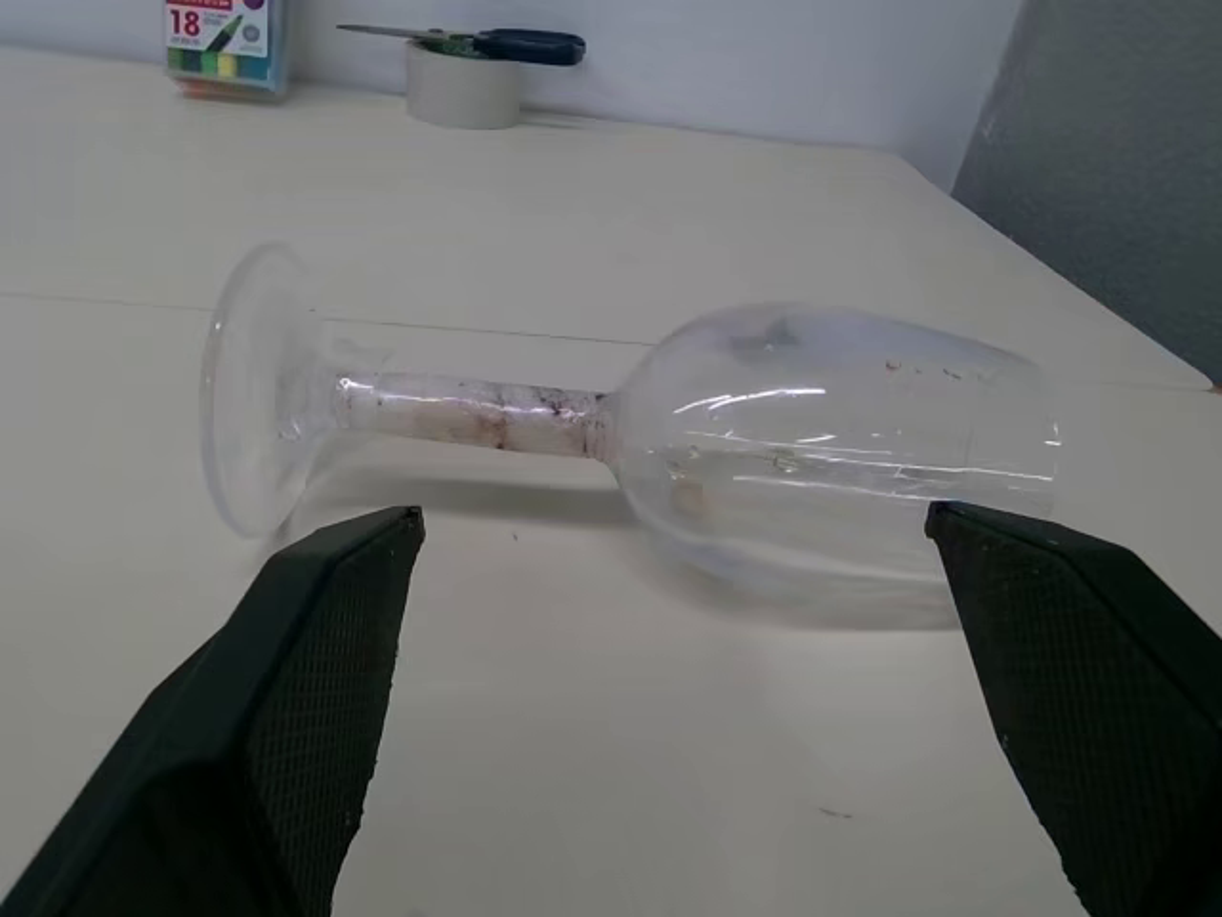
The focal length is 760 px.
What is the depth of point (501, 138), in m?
0.547
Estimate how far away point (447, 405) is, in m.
0.191
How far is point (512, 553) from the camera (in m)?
0.199
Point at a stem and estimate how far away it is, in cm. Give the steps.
Pixel: (493, 415)
Opposite edges: (335, 398), (609, 427)
Apparent size = √((609 - 335)² + (427 - 398)²) = 276 px
Actual size ≈ 7.1 cm
Distance = focal length × actual size / apparent size = 760 × 7.1 / 276 = 19.6 cm
